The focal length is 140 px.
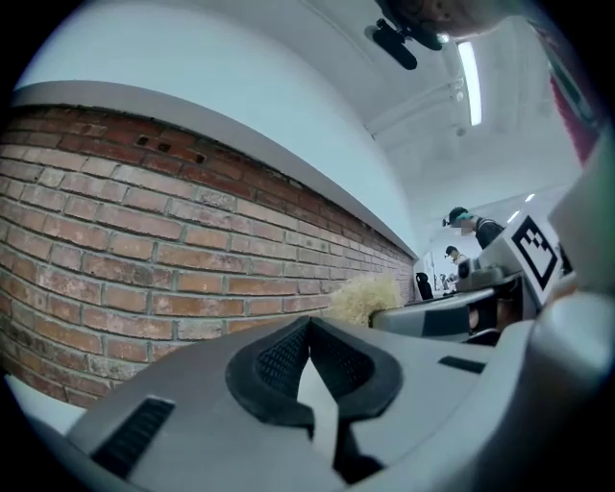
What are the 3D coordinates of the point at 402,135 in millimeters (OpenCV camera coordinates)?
(1484, -1737, 1716)

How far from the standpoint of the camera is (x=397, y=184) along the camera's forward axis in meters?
1.924

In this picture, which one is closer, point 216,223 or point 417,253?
point 216,223

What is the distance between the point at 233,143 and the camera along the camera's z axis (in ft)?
1.204

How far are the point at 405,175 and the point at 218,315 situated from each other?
146.24 inches

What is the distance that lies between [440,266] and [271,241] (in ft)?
14.587

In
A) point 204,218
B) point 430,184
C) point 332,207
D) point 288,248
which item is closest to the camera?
point 204,218

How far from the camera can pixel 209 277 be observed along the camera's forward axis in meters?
0.325

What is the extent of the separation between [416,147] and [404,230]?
177.0 cm

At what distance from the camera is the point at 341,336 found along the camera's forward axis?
73 millimetres

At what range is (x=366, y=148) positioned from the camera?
3.785ft

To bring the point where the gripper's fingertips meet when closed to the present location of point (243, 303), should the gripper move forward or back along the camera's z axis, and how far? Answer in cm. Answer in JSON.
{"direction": "forward", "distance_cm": 26.1}

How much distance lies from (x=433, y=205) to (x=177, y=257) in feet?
11.933

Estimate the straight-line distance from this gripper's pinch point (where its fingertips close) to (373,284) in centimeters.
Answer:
5.1

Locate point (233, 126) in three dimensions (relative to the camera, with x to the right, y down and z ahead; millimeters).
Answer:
(-204, -332, 308)

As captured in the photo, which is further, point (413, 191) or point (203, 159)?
point (413, 191)

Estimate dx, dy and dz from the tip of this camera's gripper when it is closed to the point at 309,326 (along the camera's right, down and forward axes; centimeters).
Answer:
(-0.6, 0.7, -0.9)

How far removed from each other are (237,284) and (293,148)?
0.459 m

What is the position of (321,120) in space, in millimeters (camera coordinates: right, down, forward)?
(74, -680, 639)

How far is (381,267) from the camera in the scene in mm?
1134

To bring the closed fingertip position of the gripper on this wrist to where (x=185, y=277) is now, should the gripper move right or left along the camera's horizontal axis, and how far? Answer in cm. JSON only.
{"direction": "left", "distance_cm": 30.1}

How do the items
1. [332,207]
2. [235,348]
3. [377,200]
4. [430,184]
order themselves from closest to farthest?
[235,348]
[332,207]
[377,200]
[430,184]

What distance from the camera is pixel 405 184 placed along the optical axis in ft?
8.948

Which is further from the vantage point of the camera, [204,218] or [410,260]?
[410,260]

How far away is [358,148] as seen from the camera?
965 millimetres

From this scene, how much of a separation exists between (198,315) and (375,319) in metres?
0.385

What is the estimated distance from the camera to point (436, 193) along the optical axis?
7.576 ft
